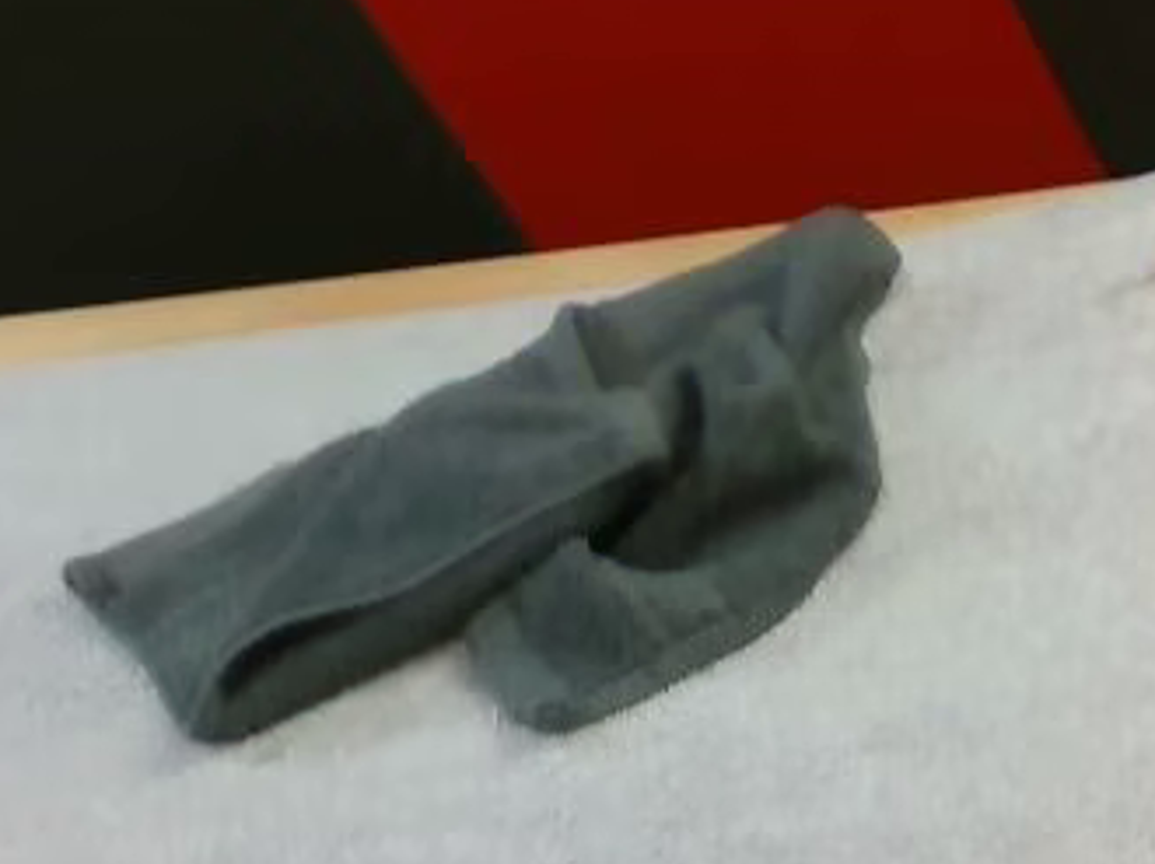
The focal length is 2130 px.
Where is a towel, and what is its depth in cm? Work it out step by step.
Pixel: (656, 473)
Opposite edges: (178, 721), (863, 369)
Size in the image = sqrt((863 - 178)^2 + (721 - 369)^2) = 770 px
Real size: about 25.0 cm
Depth = focal length * real size / size in the image = 2130 * 25.0 / 770 = 69.2 cm
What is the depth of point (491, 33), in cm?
106.8
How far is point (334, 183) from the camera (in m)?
1.126
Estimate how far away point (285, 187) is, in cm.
112.9
